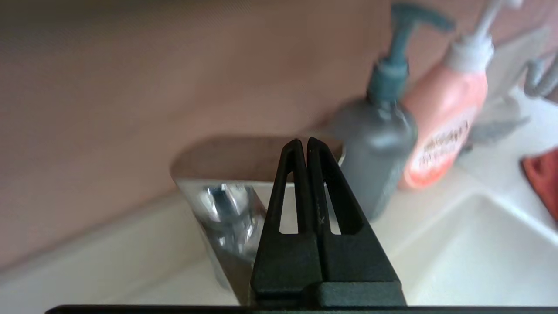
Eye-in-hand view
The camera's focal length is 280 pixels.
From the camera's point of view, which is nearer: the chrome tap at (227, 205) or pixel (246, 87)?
The chrome tap at (227, 205) is nearer the lens.

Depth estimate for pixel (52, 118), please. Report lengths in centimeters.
It's 16 centimeters away.

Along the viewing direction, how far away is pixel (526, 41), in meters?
That's 0.42 meters.

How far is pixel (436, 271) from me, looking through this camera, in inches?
Roughly 14 inches.

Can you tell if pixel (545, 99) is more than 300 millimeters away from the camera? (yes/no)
yes

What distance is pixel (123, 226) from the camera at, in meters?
Looks like 0.23 meters.

